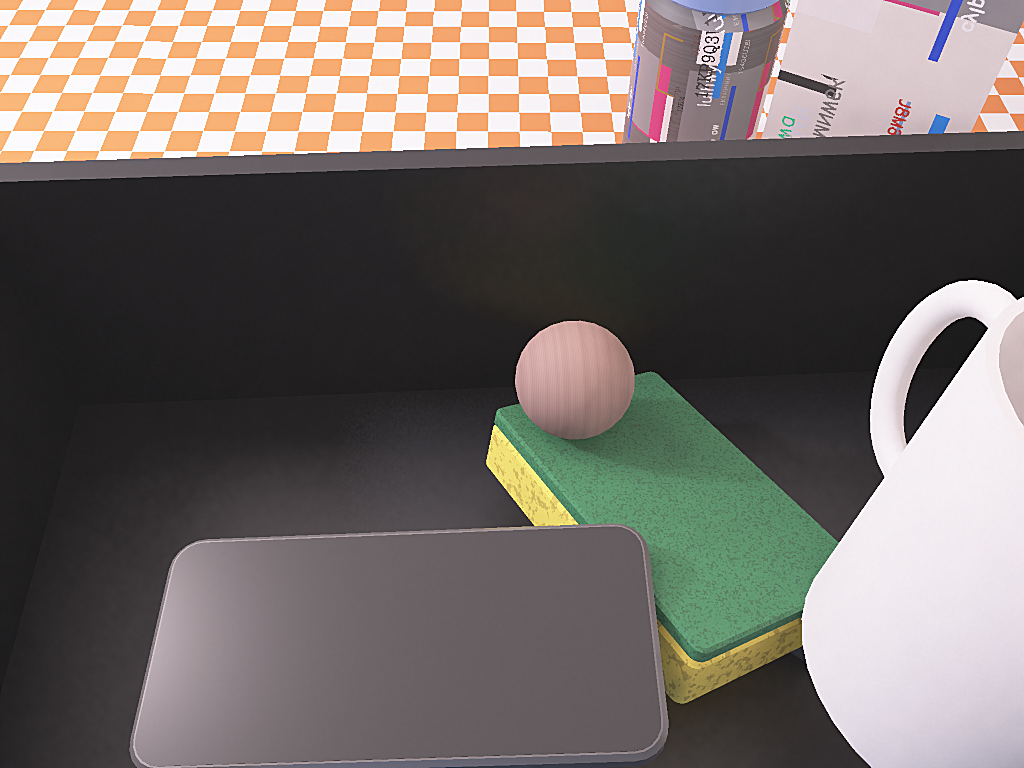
The actual distance between the mug near (934, 559) and the ball near (575, 380) is close to 120 mm.
Of the phone near (407, 652) and the sponge near (688, 522), the lower depth value goes to the phone.
Of the mug near (934, 559) and the ball near (575, 380), the lower depth value goes to the mug.
